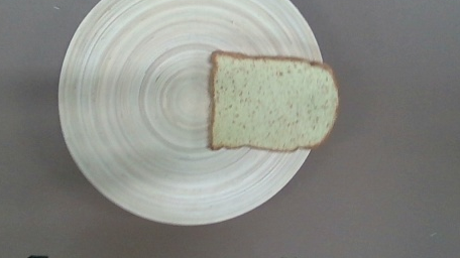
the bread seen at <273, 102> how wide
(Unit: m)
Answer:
~0.143 meters
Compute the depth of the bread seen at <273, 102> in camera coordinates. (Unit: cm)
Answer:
~44.3 centimeters
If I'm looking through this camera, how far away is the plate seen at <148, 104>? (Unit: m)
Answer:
~0.460 meters
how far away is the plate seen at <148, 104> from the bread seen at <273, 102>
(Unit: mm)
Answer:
~144 millimeters
